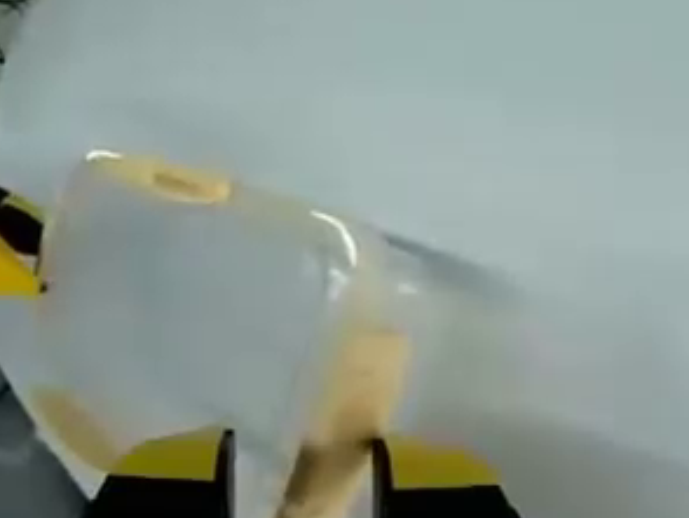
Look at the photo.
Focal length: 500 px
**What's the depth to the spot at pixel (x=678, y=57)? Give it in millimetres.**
About 140 millimetres

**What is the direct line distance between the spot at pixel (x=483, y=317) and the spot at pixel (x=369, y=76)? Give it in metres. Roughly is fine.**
About 0.12 metres

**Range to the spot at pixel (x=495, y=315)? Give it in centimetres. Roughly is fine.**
About 17 centimetres

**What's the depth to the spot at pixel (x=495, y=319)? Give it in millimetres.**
About 169 millimetres

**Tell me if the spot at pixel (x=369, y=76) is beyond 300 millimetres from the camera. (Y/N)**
N

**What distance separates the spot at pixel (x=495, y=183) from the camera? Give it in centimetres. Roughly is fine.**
About 18 centimetres

